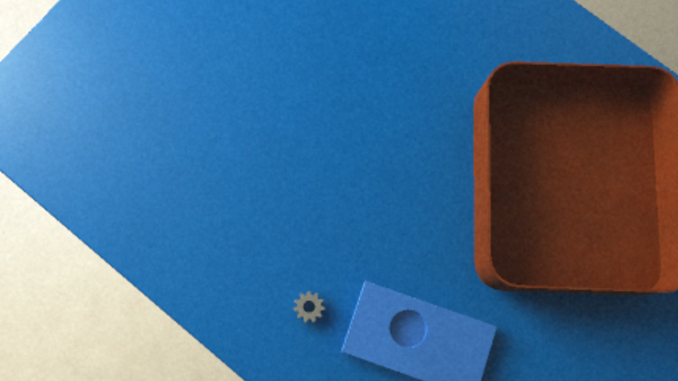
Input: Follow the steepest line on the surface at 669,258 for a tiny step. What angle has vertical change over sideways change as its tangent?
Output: 90°
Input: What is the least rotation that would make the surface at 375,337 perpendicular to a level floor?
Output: 90°
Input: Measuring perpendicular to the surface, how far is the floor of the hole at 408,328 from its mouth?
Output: 0.6 centimeters
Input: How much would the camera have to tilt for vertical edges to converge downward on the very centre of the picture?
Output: 14°
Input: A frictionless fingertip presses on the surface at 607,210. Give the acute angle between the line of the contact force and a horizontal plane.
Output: 90°
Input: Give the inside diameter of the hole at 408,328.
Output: 3.6 centimeters
